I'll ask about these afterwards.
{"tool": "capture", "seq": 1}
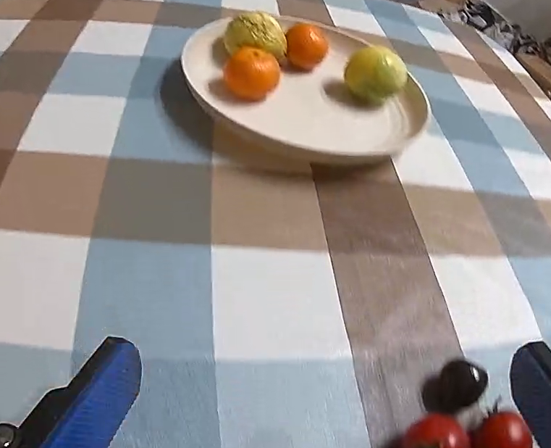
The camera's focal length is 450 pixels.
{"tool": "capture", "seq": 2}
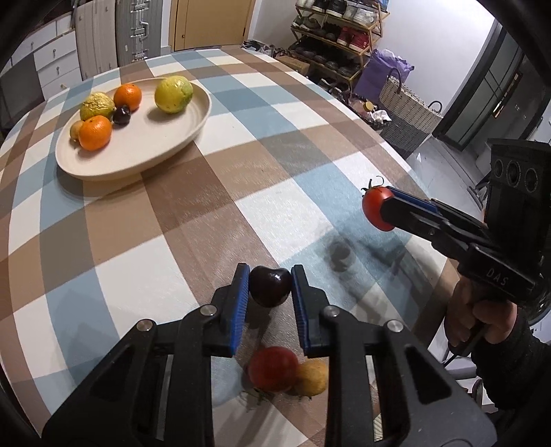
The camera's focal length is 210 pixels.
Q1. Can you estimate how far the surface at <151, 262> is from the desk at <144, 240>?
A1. 1.9 cm

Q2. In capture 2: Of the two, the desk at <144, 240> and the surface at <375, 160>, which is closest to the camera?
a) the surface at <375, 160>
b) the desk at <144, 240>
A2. b

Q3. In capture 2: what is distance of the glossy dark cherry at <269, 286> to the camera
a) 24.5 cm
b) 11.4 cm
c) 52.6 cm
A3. b

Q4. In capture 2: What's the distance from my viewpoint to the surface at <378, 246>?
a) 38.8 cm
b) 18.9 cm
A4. b

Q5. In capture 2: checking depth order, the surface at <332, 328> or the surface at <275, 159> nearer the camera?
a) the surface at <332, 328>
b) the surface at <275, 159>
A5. a

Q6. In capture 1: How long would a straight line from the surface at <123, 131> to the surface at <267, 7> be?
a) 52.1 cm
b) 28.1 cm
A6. b

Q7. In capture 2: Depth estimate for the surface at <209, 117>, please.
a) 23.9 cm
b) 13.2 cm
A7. a

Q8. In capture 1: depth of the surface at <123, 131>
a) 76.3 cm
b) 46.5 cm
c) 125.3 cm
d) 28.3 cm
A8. d

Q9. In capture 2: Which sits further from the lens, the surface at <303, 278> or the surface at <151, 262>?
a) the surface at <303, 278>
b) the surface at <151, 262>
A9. b

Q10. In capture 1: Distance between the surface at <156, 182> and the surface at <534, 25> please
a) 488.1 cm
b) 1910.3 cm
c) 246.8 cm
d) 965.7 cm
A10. c

